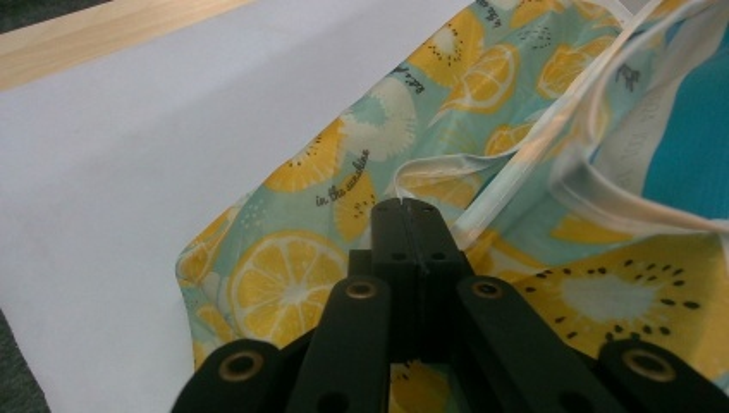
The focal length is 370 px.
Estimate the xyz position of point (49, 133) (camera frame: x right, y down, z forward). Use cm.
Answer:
(-24.7, -5.7, 28.9)

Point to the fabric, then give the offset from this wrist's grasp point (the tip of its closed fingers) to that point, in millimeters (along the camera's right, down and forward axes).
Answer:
[284,276], offset (-44, 23, 48)

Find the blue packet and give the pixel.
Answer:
(686, 147)

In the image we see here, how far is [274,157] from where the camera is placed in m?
0.321

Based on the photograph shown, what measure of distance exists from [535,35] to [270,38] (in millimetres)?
263

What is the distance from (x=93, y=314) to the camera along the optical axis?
0.846 ft

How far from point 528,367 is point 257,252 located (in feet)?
0.421

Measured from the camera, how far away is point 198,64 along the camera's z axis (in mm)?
335

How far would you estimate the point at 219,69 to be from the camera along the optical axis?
0.338 meters

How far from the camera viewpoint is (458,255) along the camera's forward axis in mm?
82

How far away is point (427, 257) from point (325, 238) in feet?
0.285

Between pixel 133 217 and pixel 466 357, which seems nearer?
pixel 466 357

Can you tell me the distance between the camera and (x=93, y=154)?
0.291 meters

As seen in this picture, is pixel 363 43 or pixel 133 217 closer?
pixel 133 217

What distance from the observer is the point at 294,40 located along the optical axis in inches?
14.36

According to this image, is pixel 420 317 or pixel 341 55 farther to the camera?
pixel 341 55

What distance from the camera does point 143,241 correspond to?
0.915 ft

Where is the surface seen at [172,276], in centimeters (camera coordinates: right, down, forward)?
(-14.2, 5.1, 27.5)

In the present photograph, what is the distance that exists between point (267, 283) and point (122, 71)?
273mm
